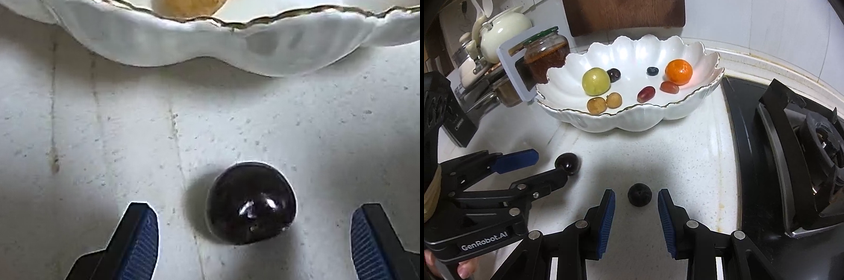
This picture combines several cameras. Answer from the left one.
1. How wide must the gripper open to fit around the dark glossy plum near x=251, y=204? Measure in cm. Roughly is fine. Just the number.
3
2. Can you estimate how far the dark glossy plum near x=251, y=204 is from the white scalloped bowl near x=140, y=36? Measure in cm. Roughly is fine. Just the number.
6
